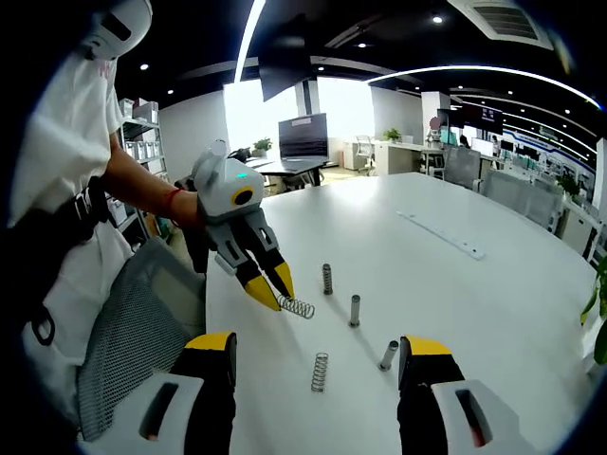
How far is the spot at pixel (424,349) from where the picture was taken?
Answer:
about 74 millimetres
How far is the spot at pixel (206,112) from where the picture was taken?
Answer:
about 3022 millimetres
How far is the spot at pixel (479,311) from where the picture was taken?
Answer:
about 247 millimetres
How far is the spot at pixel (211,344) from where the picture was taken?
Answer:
about 74 millimetres
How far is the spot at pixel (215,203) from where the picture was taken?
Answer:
about 193 millimetres
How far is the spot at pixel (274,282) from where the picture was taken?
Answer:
about 247 millimetres
